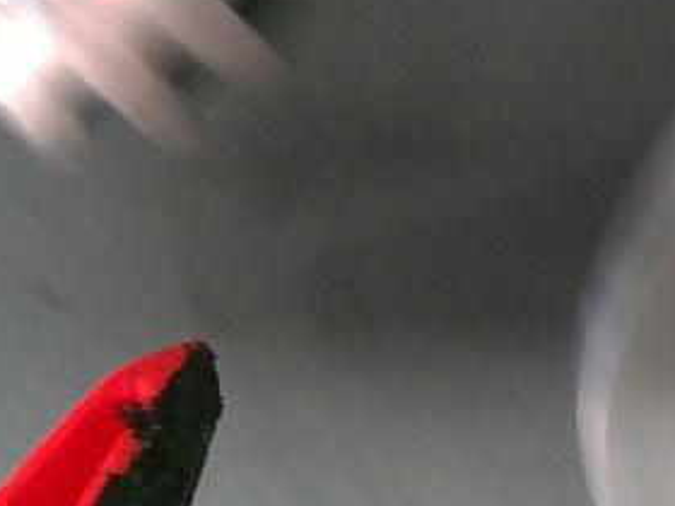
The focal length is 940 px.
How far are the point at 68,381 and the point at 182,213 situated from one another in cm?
3.2

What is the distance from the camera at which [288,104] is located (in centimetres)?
9.1

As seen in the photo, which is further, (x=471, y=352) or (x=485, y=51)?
(x=471, y=352)

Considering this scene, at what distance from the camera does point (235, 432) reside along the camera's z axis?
4.93 inches

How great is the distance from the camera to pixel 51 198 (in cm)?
10.2

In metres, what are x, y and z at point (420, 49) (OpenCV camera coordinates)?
(0.008, -0.019, 0.085)

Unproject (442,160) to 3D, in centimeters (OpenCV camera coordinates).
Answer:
(1.0, -0.9, 9.3)

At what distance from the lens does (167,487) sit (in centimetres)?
9.5

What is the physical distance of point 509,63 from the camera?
85 mm

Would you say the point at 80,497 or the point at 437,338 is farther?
the point at 437,338

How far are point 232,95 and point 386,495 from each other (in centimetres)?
6.4

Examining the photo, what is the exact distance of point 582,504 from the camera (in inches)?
5.07

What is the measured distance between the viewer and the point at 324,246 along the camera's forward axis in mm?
103

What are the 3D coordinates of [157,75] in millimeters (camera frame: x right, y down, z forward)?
(-12, -12, 67)

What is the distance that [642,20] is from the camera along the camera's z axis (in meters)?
0.080

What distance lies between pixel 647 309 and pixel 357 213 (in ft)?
0.105

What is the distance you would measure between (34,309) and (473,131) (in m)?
0.055

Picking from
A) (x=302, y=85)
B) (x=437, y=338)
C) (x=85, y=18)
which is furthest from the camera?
(x=437, y=338)

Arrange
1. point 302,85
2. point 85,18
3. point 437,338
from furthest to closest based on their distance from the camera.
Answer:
point 437,338 > point 302,85 > point 85,18

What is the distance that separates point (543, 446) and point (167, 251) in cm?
5.4

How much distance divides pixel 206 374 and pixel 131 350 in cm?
1.4

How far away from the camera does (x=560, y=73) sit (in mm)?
85
